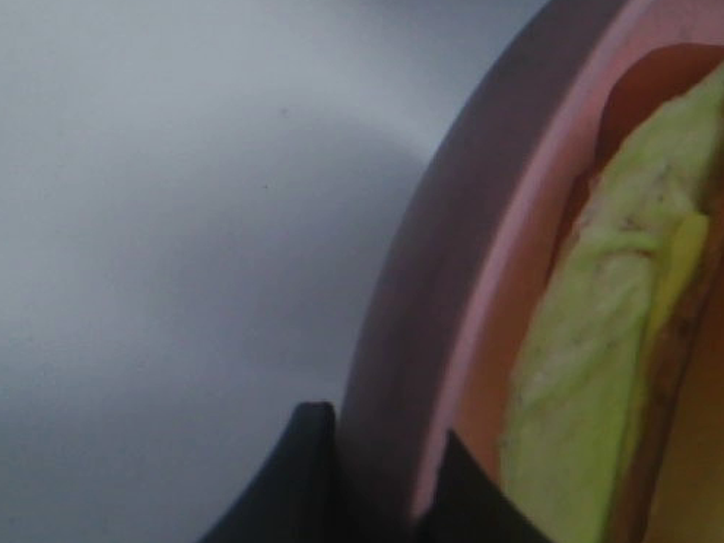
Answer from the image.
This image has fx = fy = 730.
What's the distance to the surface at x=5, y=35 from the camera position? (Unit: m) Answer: 0.203 metres
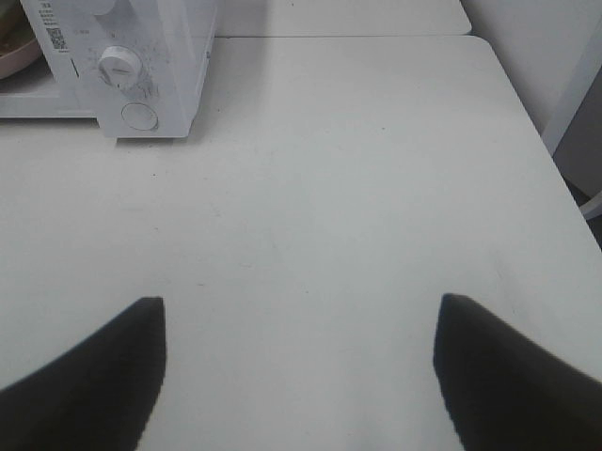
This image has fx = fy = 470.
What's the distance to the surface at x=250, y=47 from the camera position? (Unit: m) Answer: 0.674 metres
